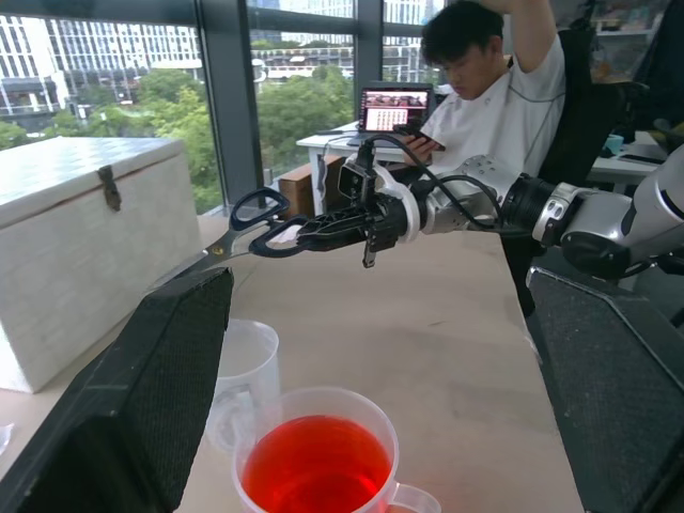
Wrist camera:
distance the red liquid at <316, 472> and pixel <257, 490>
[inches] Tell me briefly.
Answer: Around 1.6 in.
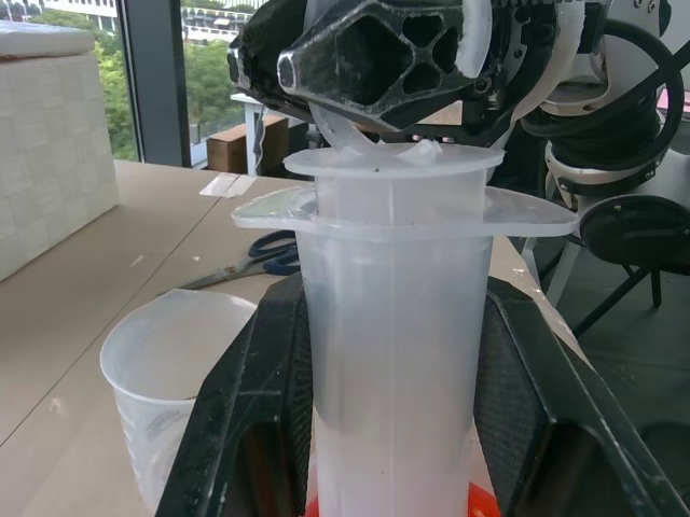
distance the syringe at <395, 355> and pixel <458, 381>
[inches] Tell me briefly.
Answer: Around 0.5 in.
